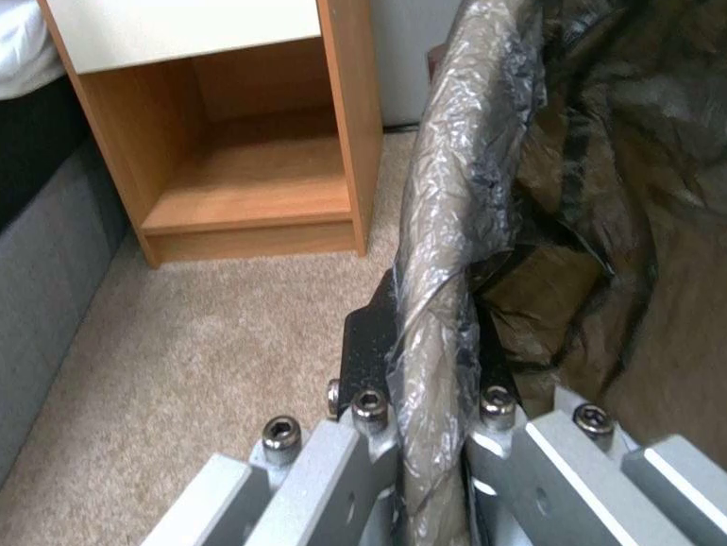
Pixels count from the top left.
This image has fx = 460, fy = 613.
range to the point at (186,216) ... 29.4 in
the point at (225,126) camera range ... 36.6 in
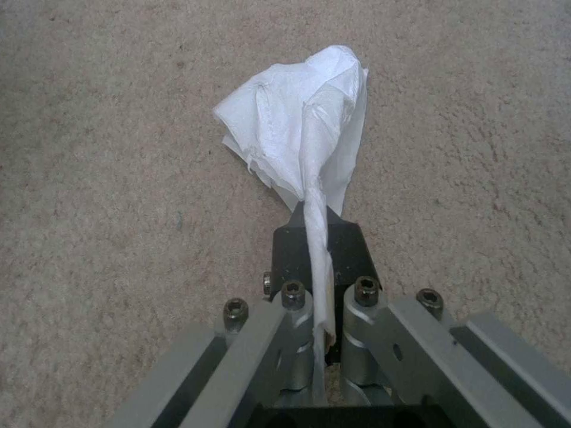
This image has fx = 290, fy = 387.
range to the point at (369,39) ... 7.1 in
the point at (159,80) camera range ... 6.3 in
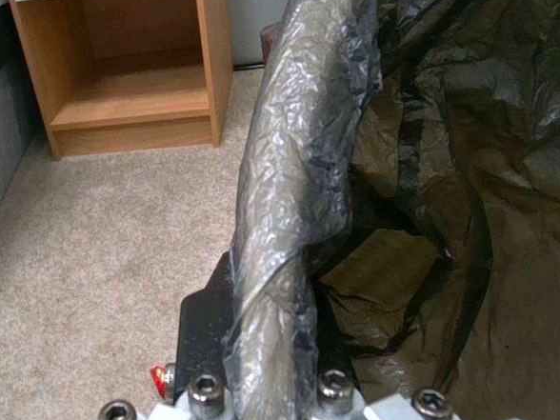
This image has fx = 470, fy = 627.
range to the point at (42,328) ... 25.7 in
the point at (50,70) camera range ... 37.6 in
